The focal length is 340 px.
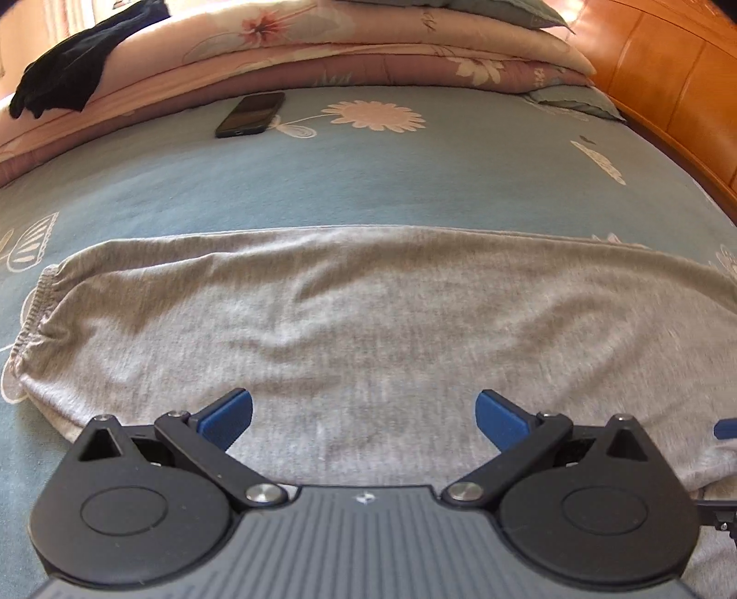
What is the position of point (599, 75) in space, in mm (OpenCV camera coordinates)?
(805, -808, 761)

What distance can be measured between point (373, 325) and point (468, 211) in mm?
170

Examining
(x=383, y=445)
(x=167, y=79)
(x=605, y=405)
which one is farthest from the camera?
(x=167, y=79)

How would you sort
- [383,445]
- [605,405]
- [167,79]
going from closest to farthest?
[383,445] → [605,405] → [167,79]

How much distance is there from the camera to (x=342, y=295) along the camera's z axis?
0.757 feet

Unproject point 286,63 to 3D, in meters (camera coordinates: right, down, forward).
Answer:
(-0.147, -0.454, 0.501)

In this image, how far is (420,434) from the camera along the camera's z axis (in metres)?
0.178

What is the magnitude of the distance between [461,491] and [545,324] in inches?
8.26

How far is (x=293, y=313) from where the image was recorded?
22.0 centimetres

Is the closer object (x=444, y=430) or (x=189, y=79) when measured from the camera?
(x=444, y=430)

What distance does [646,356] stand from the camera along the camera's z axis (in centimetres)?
22.0

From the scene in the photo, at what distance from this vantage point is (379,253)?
0.251 metres

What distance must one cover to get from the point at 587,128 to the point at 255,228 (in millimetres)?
783

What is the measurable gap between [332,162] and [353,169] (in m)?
0.027

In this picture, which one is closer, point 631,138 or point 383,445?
point 383,445

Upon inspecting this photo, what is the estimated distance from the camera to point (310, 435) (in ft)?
0.570

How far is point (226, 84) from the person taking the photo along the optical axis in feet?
1.603

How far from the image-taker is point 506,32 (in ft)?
1.798

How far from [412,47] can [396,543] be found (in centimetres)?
77.1

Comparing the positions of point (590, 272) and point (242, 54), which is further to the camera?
point (242, 54)

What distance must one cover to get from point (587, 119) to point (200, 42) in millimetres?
910

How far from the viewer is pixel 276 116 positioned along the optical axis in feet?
1.474

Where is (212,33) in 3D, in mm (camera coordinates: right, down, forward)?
(-262, -473, 398)
